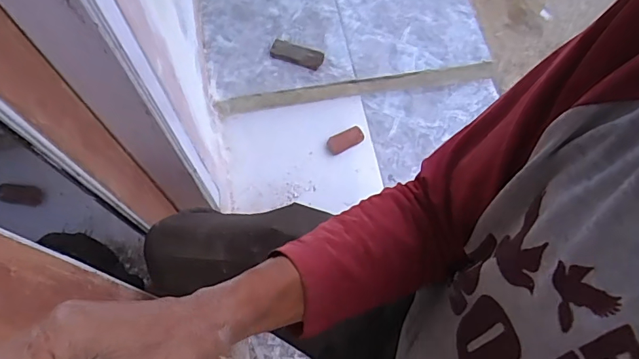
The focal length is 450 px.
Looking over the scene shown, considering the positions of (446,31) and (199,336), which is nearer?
(199,336)

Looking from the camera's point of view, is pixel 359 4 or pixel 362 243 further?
pixel 359 4

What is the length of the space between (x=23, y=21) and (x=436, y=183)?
40.7cm

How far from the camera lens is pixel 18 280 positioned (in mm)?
359

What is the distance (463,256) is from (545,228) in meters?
0.137

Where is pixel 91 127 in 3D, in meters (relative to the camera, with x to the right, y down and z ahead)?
(-0.287, -0.066, 0.571)

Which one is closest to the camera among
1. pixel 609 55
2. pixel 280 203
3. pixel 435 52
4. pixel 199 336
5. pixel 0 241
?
pixel 609 55

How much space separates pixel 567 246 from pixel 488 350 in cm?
11.9

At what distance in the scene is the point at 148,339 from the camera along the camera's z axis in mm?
259

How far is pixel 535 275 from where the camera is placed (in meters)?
0.265

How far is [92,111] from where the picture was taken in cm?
56.8

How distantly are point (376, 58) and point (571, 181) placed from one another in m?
1.083

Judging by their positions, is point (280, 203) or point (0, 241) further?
point (280, 203)

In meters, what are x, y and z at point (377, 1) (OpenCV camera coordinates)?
(0.174, -0.532, 1.358)

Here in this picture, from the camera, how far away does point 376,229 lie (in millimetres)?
380

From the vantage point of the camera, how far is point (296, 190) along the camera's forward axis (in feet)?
3.917

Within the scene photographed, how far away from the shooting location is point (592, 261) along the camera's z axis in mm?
229

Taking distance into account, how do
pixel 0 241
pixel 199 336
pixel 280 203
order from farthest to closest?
pixel 280 203
pixel 0 241
pixel 199 336

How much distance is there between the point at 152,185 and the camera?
0.770 m

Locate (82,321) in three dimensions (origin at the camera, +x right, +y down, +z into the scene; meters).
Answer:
(-0.132, 0.079, 0.252)

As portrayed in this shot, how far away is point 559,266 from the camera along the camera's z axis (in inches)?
9.71

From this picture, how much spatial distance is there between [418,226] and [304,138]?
873 mm

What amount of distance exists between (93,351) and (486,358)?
0.258 metres
